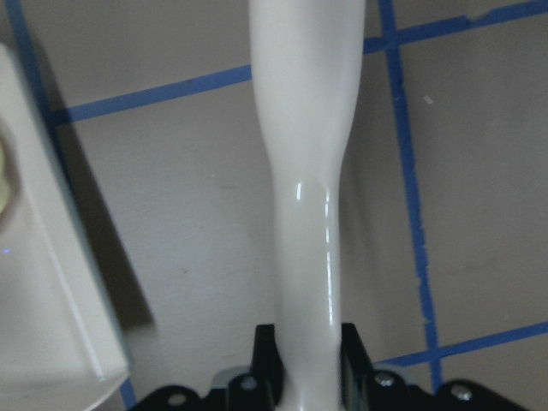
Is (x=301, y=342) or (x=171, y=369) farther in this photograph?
(x=171, y=369)

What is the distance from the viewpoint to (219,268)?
0.949 ft

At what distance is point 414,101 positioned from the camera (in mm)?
277

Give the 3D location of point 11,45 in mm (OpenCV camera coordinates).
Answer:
(-175, -102, 256)

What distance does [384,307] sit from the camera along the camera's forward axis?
301mm

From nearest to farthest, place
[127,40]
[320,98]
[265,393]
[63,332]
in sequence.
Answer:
[265,393] < [320,98] < [127,40] < [63,332]

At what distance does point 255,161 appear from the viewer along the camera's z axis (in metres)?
0.278

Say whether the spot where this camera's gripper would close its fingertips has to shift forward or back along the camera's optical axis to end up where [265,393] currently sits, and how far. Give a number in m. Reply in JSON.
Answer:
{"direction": "back", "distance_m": 0.051}

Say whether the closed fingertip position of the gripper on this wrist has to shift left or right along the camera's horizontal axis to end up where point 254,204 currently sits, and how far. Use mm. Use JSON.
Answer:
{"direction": "left", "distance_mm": 28}

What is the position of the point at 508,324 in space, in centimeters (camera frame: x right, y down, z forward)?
(18.0, 9.5, 30.9)

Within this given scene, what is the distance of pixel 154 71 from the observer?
0.264 metres

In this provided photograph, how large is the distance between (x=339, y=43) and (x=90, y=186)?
0.693 ft

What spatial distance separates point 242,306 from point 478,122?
21.6cm

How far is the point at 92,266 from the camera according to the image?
0.280 m

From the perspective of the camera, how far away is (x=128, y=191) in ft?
0.907

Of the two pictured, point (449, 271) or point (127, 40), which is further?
point (449, 271)

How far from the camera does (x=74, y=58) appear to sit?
26.0cm

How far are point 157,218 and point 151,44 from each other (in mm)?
117

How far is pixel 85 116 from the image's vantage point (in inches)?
10.51

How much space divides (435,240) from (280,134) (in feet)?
0.658

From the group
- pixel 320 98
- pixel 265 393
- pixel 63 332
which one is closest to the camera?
pixel 265 393

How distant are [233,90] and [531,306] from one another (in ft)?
0.917

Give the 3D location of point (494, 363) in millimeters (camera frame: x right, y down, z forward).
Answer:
(172, 128, 314)

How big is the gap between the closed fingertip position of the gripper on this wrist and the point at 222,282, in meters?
0.142

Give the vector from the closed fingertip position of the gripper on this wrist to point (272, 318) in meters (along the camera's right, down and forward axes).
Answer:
(-0.016, 0.027, 0.139)

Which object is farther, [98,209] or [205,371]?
[205,371]

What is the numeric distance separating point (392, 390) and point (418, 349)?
224 millimetres
